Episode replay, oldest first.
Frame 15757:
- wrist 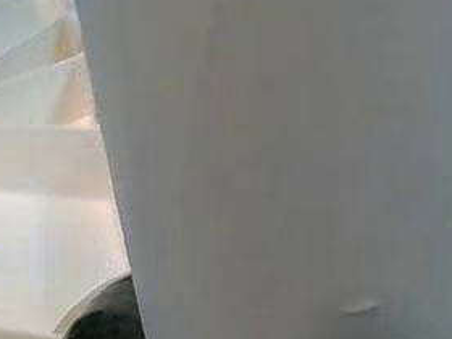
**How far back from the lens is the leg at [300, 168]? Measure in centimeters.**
5.2 cm

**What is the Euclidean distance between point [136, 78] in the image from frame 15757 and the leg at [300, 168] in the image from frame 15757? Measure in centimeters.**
1.6 cm

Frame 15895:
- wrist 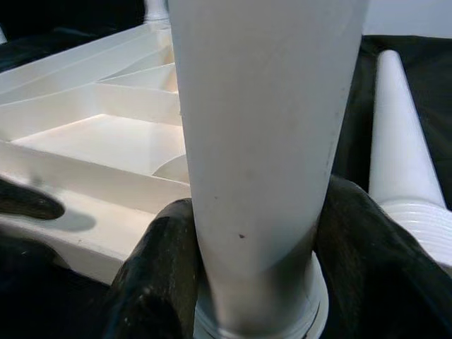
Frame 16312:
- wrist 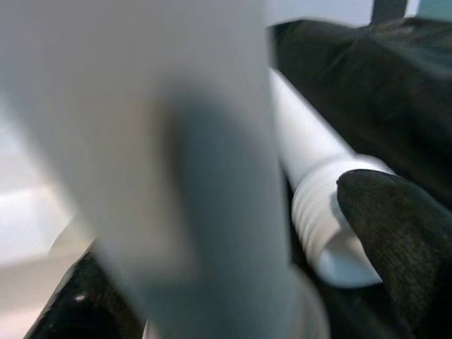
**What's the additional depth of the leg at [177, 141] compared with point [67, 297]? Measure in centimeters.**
2.7 cm

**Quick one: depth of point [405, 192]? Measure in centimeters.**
7.6 cm

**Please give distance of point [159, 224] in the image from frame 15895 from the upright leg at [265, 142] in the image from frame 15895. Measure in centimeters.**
3.6 cm

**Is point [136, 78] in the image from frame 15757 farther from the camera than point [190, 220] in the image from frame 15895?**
no

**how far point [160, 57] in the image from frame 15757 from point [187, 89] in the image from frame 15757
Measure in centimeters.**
0.3 cm

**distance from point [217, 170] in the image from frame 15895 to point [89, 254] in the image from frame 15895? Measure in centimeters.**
11.9 cm

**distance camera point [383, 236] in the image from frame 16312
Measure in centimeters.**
7.3 cm

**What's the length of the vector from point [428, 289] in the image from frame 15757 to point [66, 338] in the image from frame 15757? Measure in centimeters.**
3.9 cm

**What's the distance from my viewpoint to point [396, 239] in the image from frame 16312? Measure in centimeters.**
6.9 cm

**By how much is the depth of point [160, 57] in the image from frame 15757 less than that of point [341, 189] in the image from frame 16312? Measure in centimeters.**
3.8 cm

